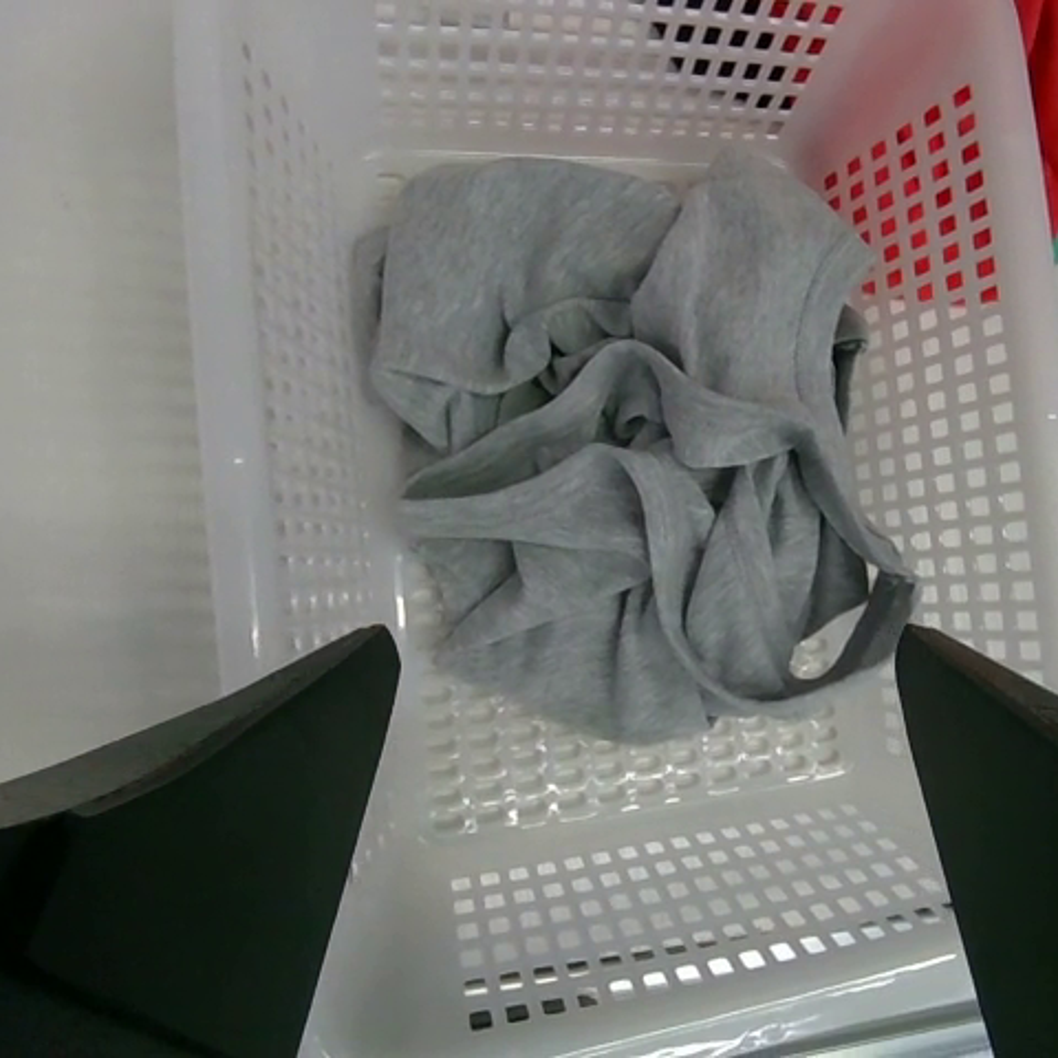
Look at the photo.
Prompt: On screen, relative to the grey garment at (635, 523), is the white basket at (563, 893) up or down?
Response: down

Prompt: Is the grey garment at (635, 523) less wide than 3 in? True or false?
Response: false

